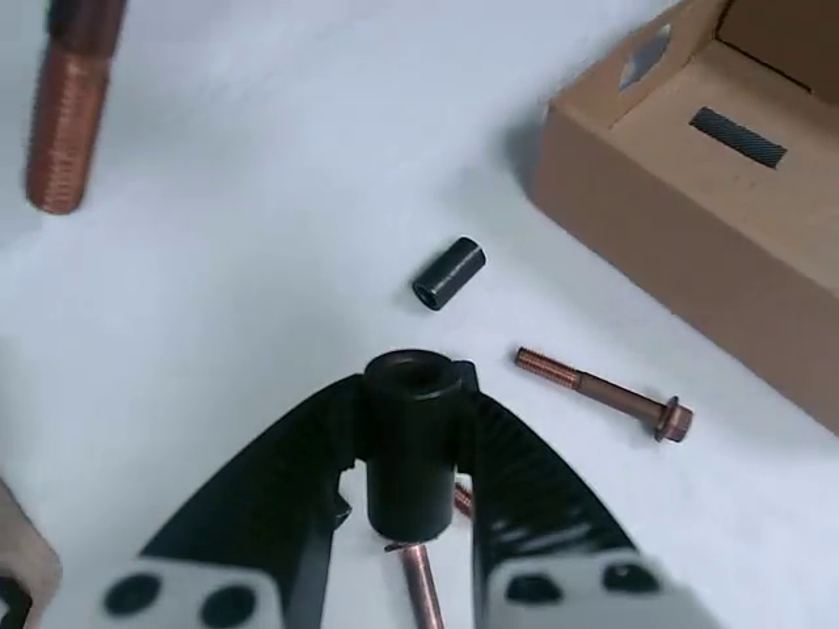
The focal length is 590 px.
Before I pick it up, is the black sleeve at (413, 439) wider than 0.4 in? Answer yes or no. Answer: yes
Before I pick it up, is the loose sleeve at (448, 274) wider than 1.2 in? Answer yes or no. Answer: no
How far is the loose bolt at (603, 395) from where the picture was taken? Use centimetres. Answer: 24.7 cm
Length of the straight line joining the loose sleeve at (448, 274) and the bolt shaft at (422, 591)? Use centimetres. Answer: 12.9 cm
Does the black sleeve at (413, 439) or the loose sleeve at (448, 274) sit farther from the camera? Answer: the loose sleeve
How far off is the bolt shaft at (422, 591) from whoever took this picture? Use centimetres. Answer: 20.6 cm
